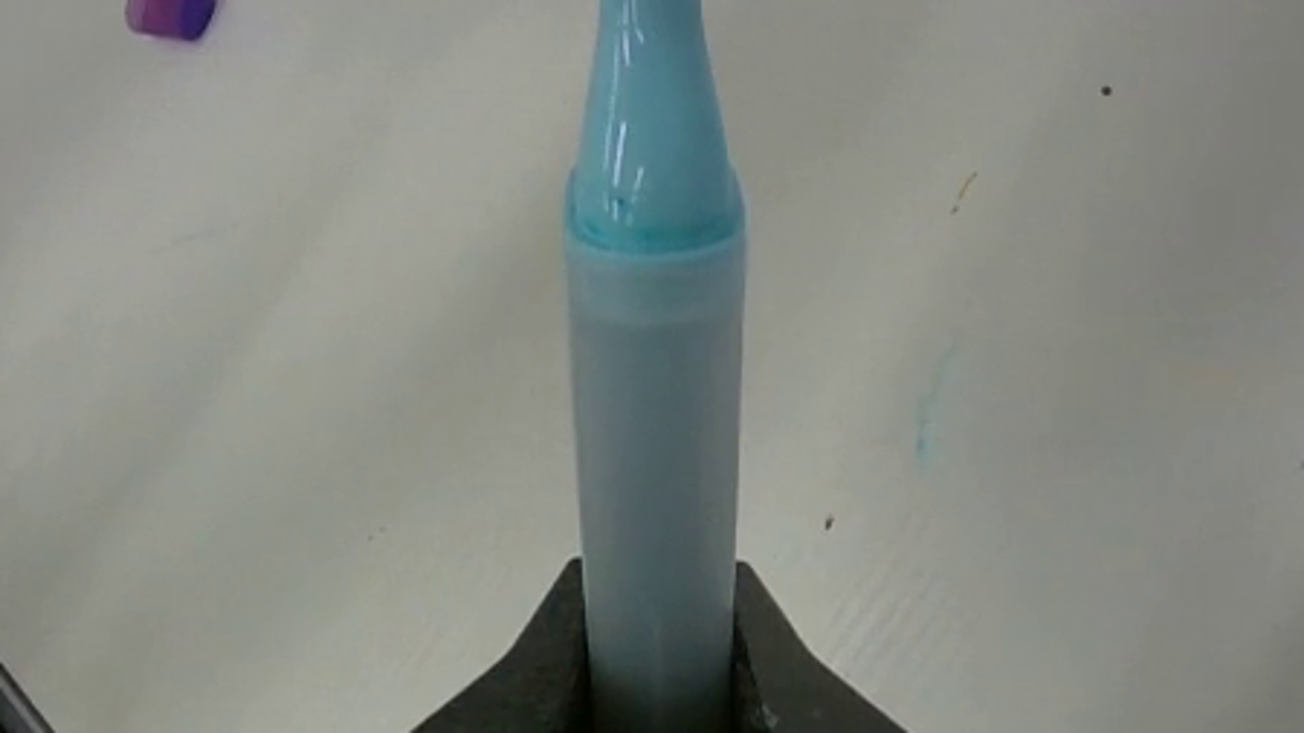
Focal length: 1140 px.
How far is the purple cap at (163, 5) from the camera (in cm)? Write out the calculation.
Physical span ≈ 3.4 cm
Opposite edges: (130, 0), (213, 13)
Span in the image = √((213 - 130)² + (13 - 0)²) = 84 px
Depth = focal length · physical span / span in the image = 1140 · 3.4 / 84 = 46.1 cm
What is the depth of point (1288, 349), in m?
0.266
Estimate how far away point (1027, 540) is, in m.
0.278
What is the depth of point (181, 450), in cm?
39.7
